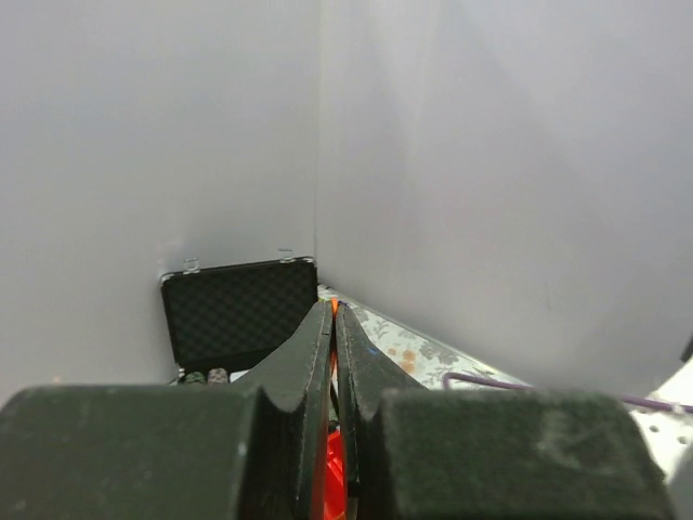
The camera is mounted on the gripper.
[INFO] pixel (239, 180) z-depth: 86.1 cm.
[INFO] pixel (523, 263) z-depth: 84.4 cm.
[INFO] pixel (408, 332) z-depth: 104.0 cm.
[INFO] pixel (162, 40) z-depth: 62.1 cm.
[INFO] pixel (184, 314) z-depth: 82.4 cm.
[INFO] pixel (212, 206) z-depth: 83.3 cm.
